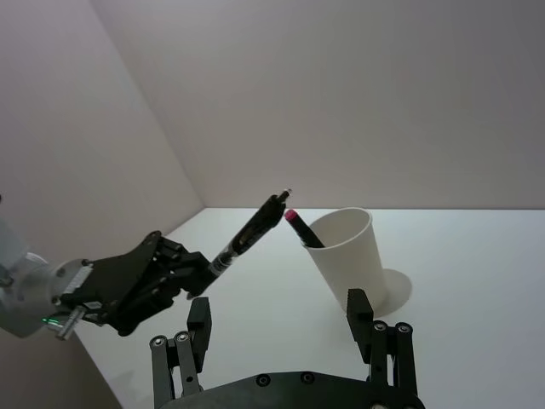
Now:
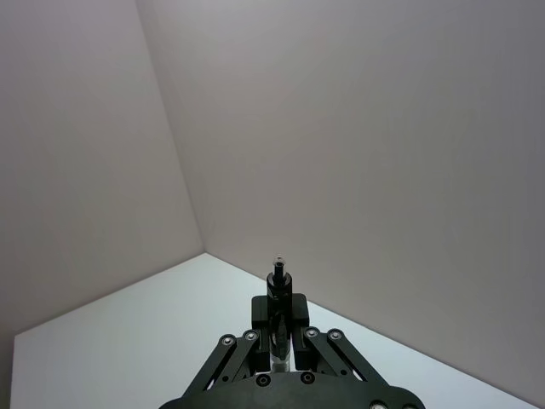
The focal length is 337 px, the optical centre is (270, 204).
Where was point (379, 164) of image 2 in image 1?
[329, 62]
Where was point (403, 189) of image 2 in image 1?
[352, 76]
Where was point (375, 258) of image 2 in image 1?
[346, 145]
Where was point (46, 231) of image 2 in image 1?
[61, 214]
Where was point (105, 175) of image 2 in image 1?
[99, 154]
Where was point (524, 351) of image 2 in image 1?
[465, 170]
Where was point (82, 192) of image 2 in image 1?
[83, 174]
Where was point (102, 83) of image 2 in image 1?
[73, 69]
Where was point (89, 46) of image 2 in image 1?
[52, 37]
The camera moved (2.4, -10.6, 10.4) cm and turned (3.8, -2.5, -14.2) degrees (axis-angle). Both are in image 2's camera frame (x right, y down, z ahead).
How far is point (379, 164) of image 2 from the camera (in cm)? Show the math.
Same point in image 1: (329, 62)
Lens distortion: small
With the camera's turn undone = (329, 62) rotated by (-3.8, 2.5, 14.2) degrees = (373, 106)
Disparity in y = 106 − 164 = -58 px
Pixels from centre = 106 − 204 = -98 px
Depth = (focal length × move down − pixels from centre × move ahead) ÷ disparity = (337 × (-10.6) − (-98) × 10.4) ÷ (-58) = (-3572.2 − (-1019.2)) ÷ (-58) = -2553 ÷ (-58) = 44.0 cm
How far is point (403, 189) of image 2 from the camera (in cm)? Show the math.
Same point in image 1: (352, 76)
Lens distortion: small
With the camera's turn undone = (352, 76) rotated by (-3.8, 2.5, 14.2) degrees = (392, 125)
Disparity in y = 125 − 189 = -64 px
Pixels from centre = 125 − 204 = -79 px
Depth = (focal length × move down − pixels from centre × move ahead) ÷ disparity = (337 × (-10.6) − (-79) × 10.4) ÷ (-64) = (-3572.2 − (-821.6)) ÷ (-64) = -2750.6 ÷ (-64) = 43.0 cm
